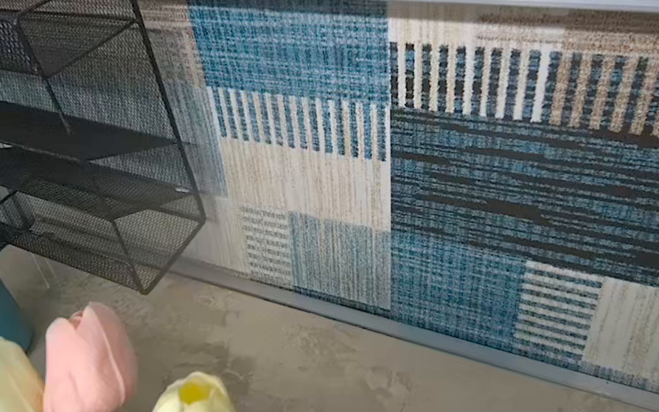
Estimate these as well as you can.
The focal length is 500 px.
Between the surface at column 72, row 357 and the surface at column 545, row 273, the one that comes first in depth is the surface at column 72, row 357.
The z-distance from the camera to the surface at column 499, row 198 is 0.485 m.
The z-distance from the camera to the surface at column 124, row 96 is 0.602 m.
From the viewpoint, the surface at column 318, row 101 is farther than the surface at column 611, row 163 by approximately 0.080 m.
Looking through the camera, the surface at column 333, row 96 is about 0.494 m away.
